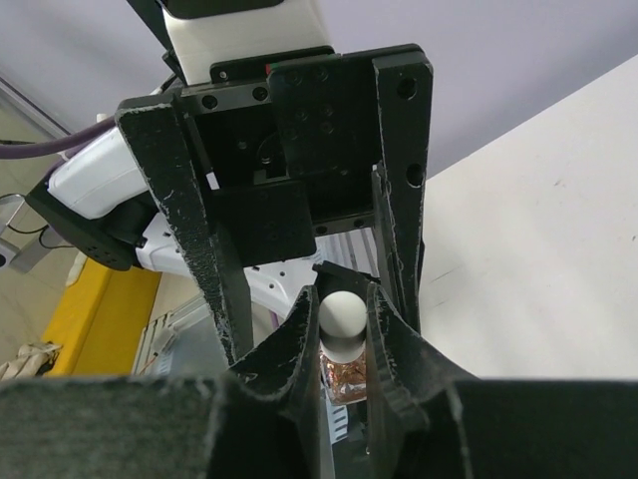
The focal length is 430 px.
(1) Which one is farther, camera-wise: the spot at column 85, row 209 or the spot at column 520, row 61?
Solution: spot at column 520, row 61
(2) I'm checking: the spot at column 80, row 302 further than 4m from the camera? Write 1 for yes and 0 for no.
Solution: 0
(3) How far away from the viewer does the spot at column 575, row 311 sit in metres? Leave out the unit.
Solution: 0.436
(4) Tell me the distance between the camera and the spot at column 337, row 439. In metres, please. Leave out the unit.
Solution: 0.509
